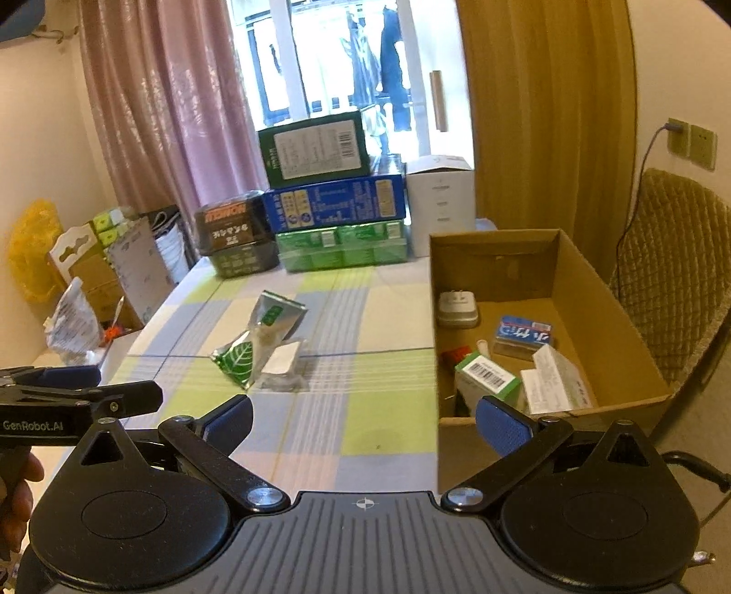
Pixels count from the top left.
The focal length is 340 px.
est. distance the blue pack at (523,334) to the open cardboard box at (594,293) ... 11.2 cm.
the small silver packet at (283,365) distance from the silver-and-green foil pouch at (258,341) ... 7.8 cm.
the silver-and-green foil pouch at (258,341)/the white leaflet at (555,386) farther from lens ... The silver-and-green foil pouch.
